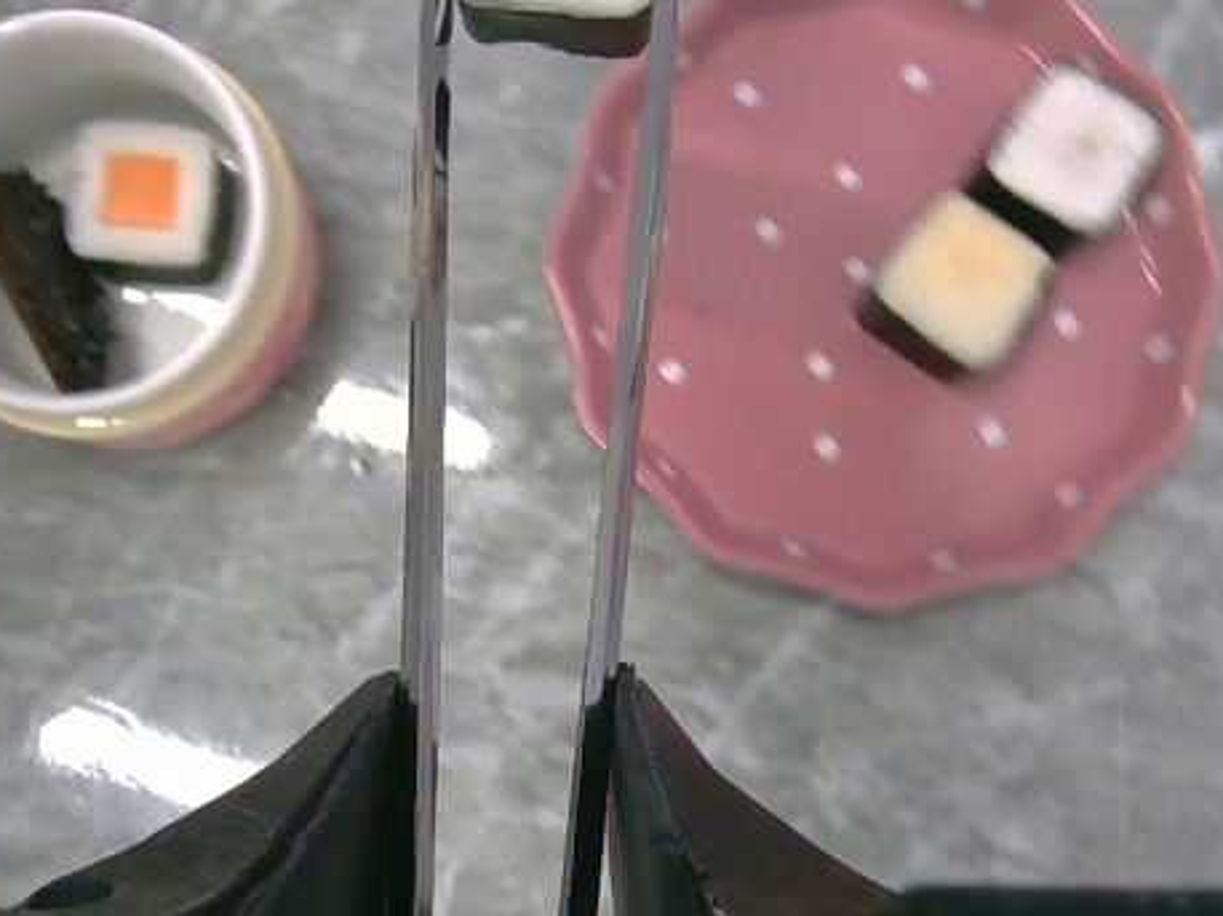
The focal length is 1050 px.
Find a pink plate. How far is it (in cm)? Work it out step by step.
Position in the image: (850, 81)
Endpoints: (666, 255), (1221, 308)
Apparent size = √((1221 − 666)² + (308 − 255)²) = 558 px
Real size ≈ 16.2 cm
Distance = focal length × real size / apparent size = 1050 × 16.2 / 558 = 30.5 cm
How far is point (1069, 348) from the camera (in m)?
0.317
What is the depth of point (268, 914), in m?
0.070
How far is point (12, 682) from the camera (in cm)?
33.1
